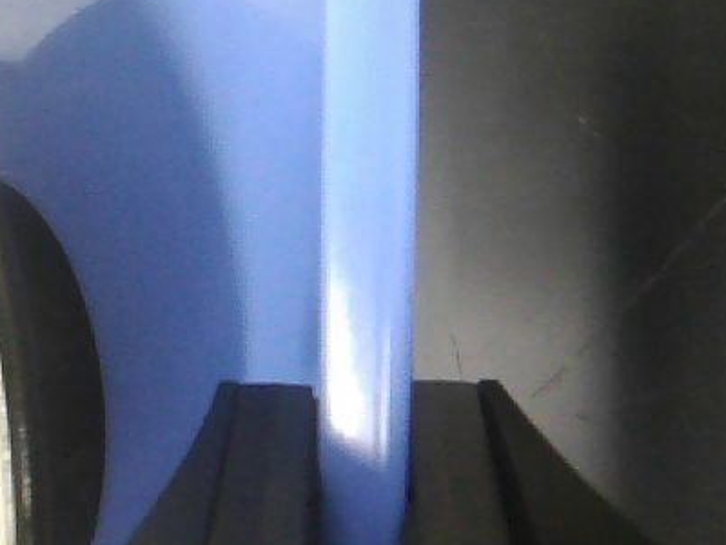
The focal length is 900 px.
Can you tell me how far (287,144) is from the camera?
0.159 meters

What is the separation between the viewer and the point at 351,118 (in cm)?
10.0

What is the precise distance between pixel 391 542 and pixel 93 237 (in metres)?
0.133

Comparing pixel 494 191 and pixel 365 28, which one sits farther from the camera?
pixel 494 191

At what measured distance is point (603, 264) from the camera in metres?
0.320

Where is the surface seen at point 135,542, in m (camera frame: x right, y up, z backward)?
(-0.019, -0.023, -0.078)

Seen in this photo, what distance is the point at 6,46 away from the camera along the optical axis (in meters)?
0.206

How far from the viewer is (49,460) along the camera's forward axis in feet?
0.350

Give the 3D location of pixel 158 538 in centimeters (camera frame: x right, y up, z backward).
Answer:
(-1.7, -2.3, -7.8)

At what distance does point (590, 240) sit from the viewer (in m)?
0.322

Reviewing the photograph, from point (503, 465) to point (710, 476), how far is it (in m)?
0.241

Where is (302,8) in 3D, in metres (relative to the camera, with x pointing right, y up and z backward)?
(-0.010, 0.045, -0.149)

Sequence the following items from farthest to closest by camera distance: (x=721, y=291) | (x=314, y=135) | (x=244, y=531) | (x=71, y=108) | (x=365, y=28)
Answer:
(x=721, y=291)
(x=71, y=108)
(x=314, y=135)
(x=365, y=28)
(x=244, y=531)

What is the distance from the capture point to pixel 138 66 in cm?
18.4

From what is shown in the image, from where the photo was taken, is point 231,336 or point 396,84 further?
point 231,336

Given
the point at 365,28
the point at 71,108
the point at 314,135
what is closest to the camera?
the point at 365,28

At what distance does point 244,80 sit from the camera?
0.164 m

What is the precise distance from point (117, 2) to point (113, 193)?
41 millimetres

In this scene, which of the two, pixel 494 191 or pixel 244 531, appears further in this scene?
pixel 494 191

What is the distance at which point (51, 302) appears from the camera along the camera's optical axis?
20.1 cm

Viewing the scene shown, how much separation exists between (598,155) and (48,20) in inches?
7.86
